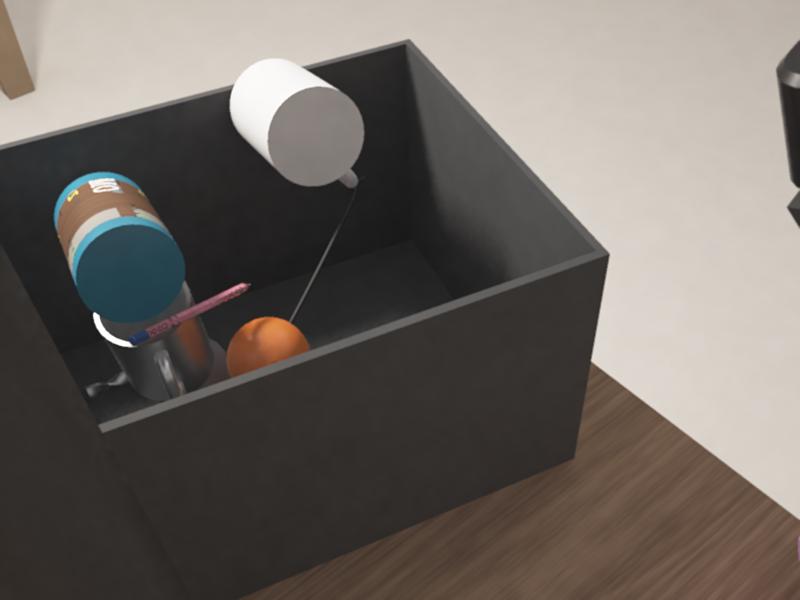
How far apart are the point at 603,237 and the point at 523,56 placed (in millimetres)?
716

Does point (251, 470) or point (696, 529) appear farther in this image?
point (696, 529)

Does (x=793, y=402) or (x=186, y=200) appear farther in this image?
(x=793, y=402)

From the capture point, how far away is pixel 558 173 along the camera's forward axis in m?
2.033

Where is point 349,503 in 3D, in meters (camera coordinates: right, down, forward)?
(-0.035, 0.141, 0.641)

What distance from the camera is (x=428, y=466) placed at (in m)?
0.653

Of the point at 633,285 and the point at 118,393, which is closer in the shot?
the point at 118,393

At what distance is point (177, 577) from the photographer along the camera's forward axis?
0.377 metres

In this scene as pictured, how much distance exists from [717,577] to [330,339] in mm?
374

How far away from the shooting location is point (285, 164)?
66.4 centimetres

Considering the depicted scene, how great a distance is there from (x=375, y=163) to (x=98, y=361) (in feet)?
0.999

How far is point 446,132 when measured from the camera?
0.751m

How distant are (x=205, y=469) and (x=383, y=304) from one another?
0.341 m

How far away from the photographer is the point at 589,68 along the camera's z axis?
7.652 feet

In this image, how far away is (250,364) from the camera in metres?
0.697

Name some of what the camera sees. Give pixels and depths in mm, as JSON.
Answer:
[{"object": "pencil", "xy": [186, 315], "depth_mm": 645}, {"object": "mug", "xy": [298, 123], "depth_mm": 655}]

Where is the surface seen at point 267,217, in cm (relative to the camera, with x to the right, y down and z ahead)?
(-11.9, -7.4, 82.9)

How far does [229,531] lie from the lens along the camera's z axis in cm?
60.2
